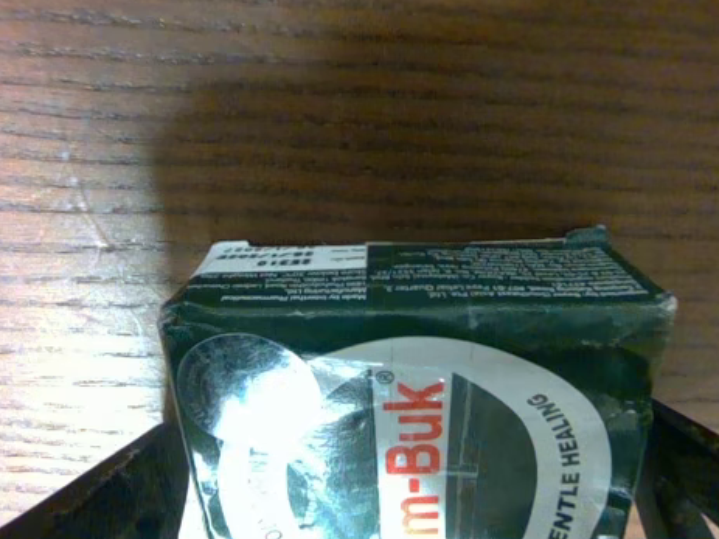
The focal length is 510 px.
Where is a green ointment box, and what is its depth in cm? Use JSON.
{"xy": [413, 378], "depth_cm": 6.1}
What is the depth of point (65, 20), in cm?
6.7
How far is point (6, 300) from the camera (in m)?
0.08
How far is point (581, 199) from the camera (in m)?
0.08
